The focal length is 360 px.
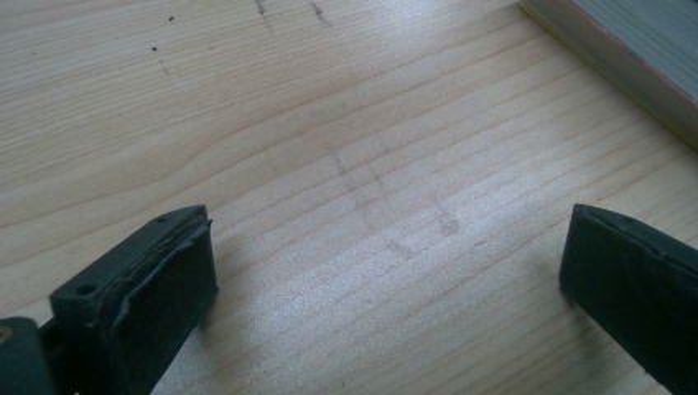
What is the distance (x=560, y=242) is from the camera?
10.1 centimetres

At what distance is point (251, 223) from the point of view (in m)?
0.105

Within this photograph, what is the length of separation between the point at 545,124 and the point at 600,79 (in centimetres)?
3.1

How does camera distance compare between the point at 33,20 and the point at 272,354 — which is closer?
the point at 272,354

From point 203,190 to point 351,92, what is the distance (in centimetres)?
5.9

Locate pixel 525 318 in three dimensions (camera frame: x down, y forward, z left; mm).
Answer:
(31, 92, -46)

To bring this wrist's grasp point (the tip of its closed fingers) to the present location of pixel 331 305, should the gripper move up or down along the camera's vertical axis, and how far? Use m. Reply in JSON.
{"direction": "down", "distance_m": 0.021}

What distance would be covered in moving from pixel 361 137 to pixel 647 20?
8.9 cm

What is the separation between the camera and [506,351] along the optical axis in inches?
3.51

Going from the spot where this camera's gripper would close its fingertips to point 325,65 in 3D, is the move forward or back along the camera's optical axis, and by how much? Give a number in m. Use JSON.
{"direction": "forward", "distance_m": 0.018}

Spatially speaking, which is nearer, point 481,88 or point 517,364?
point 517,364

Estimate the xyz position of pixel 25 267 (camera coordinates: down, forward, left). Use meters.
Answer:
(0.020, 0.099, 0.091)

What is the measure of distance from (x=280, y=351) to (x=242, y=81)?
9.2 cm

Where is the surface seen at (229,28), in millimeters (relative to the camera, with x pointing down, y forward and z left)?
(-67, 140, 47)

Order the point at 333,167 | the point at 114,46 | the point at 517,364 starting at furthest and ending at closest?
the point at 114,46
the point at 333,167
the point at 517,364

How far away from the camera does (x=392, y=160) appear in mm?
113

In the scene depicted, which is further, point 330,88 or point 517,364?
point 330,88

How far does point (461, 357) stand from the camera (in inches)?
3.49

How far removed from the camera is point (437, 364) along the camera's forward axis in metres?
0.088

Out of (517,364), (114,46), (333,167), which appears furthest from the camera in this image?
(114,46)

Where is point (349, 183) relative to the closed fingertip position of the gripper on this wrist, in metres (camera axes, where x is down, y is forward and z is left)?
(-0.012, -0.003, 0.010)

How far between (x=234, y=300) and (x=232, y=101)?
68mm

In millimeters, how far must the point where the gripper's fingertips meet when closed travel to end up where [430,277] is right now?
25

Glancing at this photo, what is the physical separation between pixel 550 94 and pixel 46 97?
17.8 centimetres

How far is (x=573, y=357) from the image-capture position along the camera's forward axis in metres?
0.088

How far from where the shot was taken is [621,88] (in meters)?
0.124

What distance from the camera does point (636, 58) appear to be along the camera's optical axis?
109 millimetres
